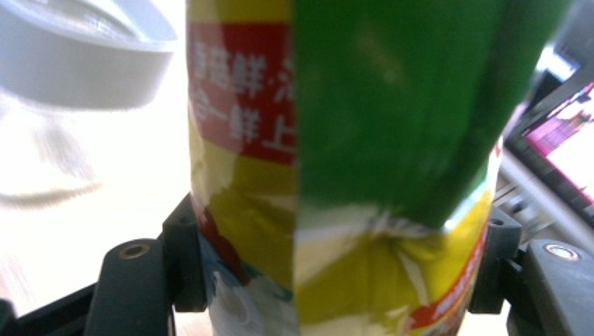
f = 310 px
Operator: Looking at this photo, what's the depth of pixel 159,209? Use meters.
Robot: Approx. 0.199 m
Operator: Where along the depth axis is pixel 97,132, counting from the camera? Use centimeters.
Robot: Approx. 20.9 cm
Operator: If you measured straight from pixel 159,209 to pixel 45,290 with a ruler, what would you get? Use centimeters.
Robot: Approx. 7.2 cm
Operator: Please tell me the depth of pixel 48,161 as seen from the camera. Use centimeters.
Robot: Approx. 17.6 cm
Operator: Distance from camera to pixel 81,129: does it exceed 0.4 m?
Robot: No
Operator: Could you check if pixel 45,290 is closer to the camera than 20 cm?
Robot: Yes
